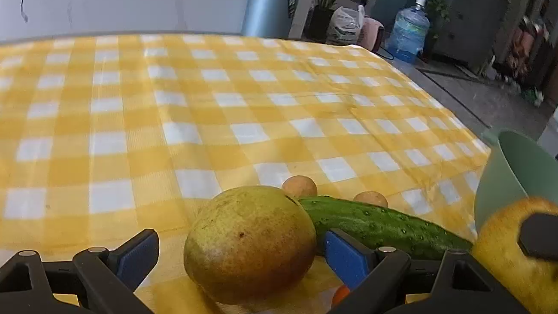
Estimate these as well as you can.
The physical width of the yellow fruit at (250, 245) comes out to 6.4 centimetres.
